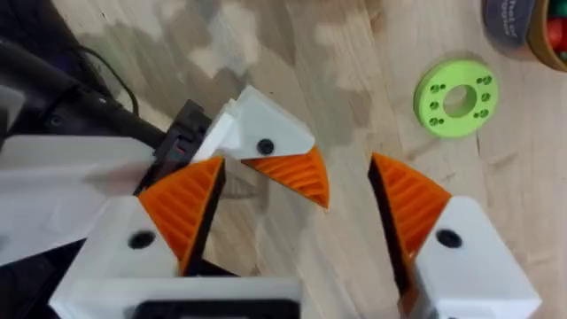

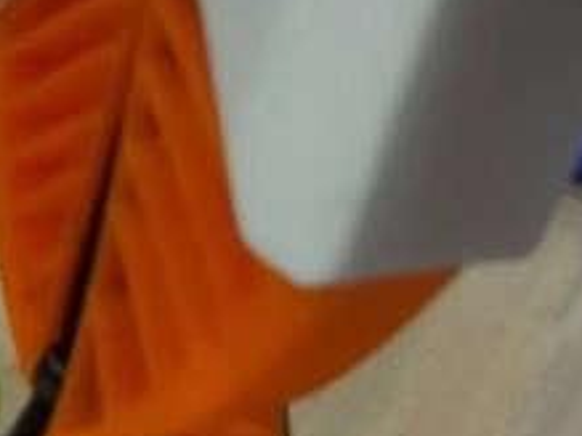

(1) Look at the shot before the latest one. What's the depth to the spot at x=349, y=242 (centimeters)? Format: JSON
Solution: {"answer_cm": 44.9}
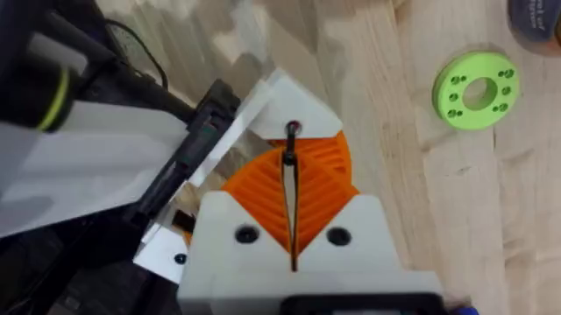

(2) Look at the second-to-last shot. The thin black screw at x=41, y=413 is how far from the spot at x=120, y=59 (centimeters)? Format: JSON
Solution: {"answer_cm": 5.6}
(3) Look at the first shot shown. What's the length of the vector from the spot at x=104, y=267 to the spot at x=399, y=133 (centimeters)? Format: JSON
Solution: {"answer_cm": 34.3}
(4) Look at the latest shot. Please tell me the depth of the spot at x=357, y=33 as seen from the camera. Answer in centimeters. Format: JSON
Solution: {"answer_cm": 33.8}
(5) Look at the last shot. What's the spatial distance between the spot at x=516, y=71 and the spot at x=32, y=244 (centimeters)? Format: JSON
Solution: {"answer_cm": 193.4}
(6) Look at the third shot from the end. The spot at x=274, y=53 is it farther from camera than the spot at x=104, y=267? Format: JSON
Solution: {"answer": true}
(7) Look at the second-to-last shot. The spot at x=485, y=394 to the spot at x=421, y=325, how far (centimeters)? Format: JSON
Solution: {"answer_cm": 4.7}
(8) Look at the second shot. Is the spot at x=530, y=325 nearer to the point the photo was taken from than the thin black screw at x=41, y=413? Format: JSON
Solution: {"answer": false}
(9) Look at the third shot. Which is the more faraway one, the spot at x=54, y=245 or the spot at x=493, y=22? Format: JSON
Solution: {"answer": "spot at x=54, y=245"}
